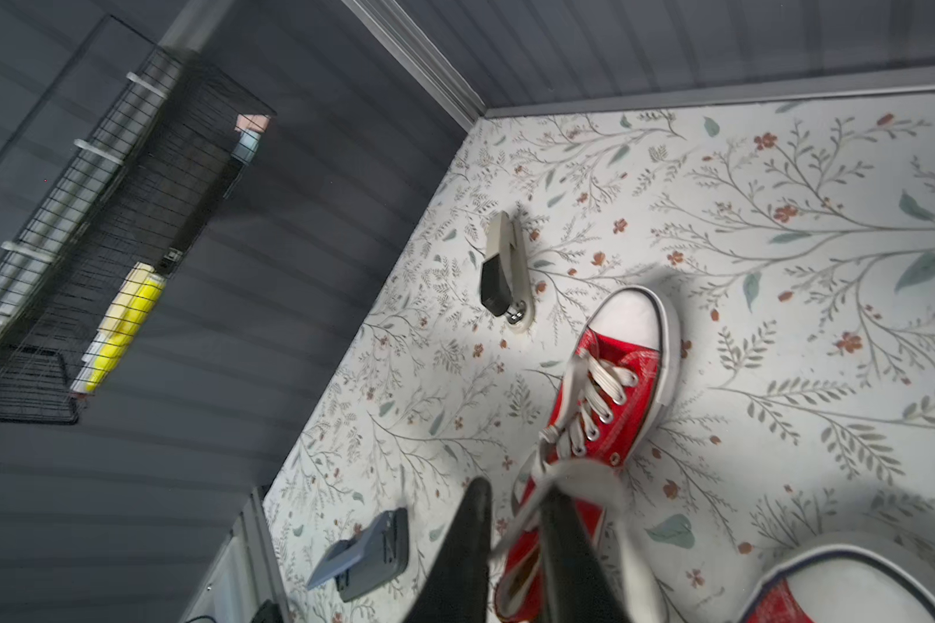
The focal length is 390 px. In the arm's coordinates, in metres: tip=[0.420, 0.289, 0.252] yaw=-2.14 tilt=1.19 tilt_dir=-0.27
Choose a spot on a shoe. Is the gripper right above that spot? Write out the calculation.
Shoe: pixel (621, 368)
Where the gripper would land: (742, 551)
Gap right in the image ≈ -0.040 m
Gap up in the image ≈ 0.106 m
Image right, in the arm's axes = (cos(yaw), sin(yaw)) = (cos(-2.14), sin(-2.14)) = (-0.539, -0.842)
Image up, in the arm's axes = (-sin(yaw), cos(yaw)) = (0.842, -0.539)
Move = gap right × image right + gap up × image up = -0.040 × (-0.539, -0.842) + 0.106 × (0.842, -0.539) = (0.111, -0.023) m
Goal = tip + move = (0.420, 0.289) + (0.111, -0.023) = (0.531, 0.266) m
Distance to move = √(0.111² + (-0.023)²) = 0.113 m
Lined up (within 0.02 m)? 0.113 ≥ 0.02, so no
